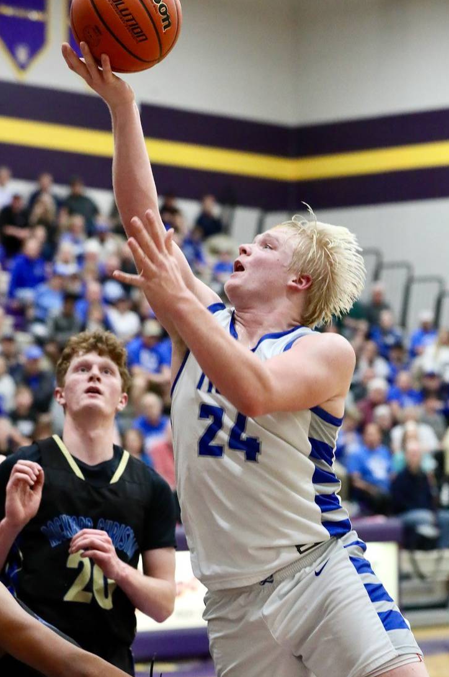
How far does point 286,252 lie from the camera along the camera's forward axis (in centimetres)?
324

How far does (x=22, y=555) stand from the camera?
358cm

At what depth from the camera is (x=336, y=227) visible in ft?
11.1

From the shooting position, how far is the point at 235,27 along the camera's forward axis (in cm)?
1858

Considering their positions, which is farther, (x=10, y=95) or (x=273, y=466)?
(x=10, y=95)

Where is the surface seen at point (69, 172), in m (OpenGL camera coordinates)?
(-2.29, 2.45, -16.38)

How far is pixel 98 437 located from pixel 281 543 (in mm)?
996

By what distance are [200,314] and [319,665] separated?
98 cm

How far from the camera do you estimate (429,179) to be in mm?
17632

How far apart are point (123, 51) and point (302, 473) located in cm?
140

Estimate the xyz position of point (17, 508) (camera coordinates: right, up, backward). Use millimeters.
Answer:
(-625, -512, -3344)

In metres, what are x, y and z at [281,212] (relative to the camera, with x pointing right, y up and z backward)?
(1.00, 2.19, -19.31)

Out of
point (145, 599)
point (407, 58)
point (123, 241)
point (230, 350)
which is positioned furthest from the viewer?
point (407, 58)

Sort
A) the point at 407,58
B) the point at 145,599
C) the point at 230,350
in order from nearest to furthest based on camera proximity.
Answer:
1. the point at 230,350
2. the point at 145,599
3. the point at 407,58

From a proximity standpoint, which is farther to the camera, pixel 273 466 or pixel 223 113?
pixel 223 113

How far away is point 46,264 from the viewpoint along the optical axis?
1340cm

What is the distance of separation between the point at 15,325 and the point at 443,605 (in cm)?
559

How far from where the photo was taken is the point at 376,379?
13.6 m

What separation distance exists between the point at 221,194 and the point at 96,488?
1493cm

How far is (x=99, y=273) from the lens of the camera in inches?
536

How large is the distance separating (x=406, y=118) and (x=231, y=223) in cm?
331

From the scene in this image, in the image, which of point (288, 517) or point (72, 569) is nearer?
point (288, 517)

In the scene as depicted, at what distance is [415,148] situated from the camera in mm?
17898
